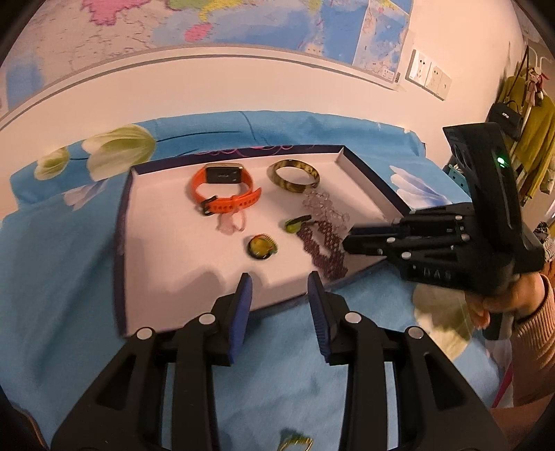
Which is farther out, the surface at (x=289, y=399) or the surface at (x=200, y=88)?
The surface at (x=200, y=88).
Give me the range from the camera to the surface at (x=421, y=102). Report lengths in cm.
42.8 centimeters.
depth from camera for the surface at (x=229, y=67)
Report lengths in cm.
24.5 centimeters.
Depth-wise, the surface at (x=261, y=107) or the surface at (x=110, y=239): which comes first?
The surface at (x=110, y=239).
